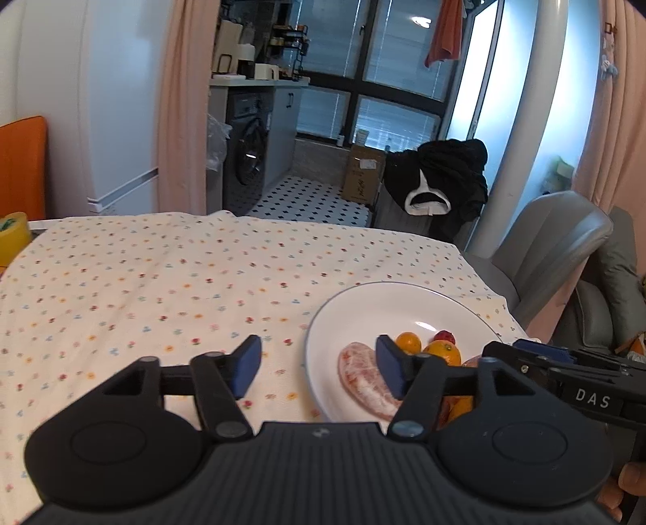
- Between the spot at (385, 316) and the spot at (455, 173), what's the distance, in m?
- about 0.930 metres
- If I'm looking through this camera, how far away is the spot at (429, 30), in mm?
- about 1825 millimetres
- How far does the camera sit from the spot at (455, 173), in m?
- about 1.008 metres
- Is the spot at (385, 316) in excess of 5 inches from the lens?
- yes
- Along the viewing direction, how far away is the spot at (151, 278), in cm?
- about 29.5 centimetres
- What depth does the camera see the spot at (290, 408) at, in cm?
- about 22.0 centimetres
